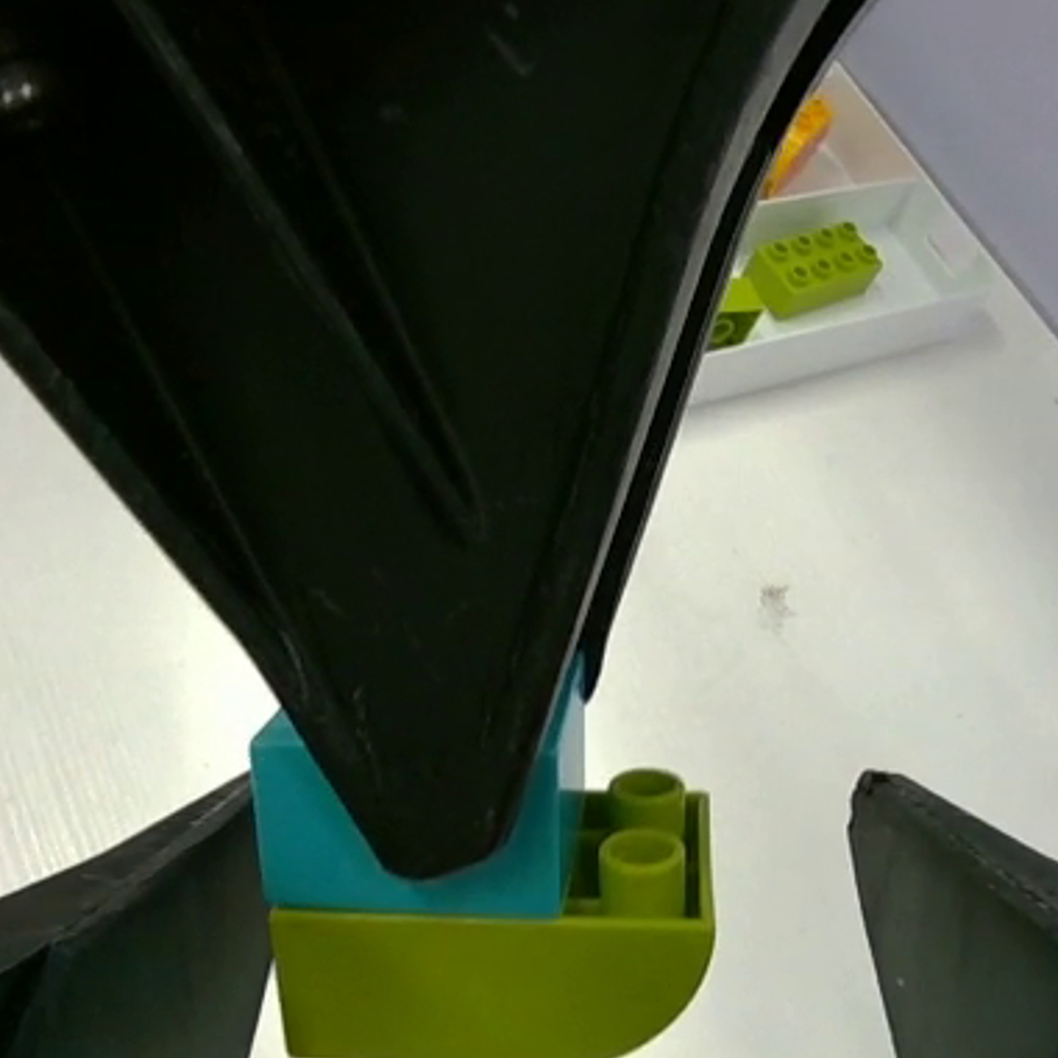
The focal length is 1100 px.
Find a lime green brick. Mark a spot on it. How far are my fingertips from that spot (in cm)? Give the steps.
Where the fingertips would meet: at (567, 795), depth ≈ 14.9 cm
Lime green brick: at (819, 268), depth ≈ 52.4 cm
Forward = object depth − fingertip depth = 52.4 − 14.9 = 37.5 cm
Right of the fingertips ≈ 12.1 cm
Down from the fingertips ≈ -19.9 cm
Straight-line distance = √(forward² + right² + down²) = √(37.5² + 12.1² + (-19.9)²) = 44.1 cm
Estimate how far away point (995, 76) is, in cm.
60.1
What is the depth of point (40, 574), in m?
0.371
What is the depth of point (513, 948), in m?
0.112
